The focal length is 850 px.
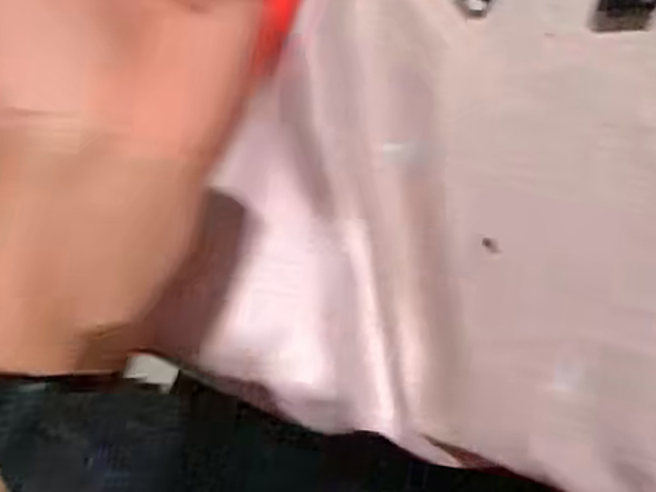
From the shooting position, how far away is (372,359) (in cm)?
29.6

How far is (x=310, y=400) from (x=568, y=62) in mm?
149

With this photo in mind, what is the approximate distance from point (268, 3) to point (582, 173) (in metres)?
0.121

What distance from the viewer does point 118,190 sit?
22.6 cm

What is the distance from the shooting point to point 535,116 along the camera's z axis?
28.6 cm

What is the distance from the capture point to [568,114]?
0.930 feet

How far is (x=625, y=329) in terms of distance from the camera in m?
0.286

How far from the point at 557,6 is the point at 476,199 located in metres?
0.073

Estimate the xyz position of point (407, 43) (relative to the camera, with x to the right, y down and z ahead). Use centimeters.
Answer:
(2.7, -7.0, 28.9)

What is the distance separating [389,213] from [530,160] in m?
0.052

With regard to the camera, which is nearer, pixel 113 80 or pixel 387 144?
pixel 113 80

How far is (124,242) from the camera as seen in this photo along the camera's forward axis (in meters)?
0.243

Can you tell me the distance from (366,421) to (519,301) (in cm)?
6.7

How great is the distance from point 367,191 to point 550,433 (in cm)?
10.4

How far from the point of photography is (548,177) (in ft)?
0.946

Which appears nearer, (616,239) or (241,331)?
(616,239)

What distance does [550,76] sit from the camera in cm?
28.3

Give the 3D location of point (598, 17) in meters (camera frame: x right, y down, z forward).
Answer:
(0.092, -0.077, 0.275)

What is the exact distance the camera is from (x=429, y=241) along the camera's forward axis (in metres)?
0.296

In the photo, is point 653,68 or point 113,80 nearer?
point 113,80

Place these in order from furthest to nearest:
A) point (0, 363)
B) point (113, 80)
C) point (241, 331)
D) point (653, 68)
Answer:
1. point (241, 331)
2. point (653, 68)
3. point (0, 363)
4. point (113, 80)

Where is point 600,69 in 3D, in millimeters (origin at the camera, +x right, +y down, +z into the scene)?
(93, -60, 278)

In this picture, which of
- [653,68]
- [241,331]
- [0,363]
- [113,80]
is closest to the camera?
[113,80]
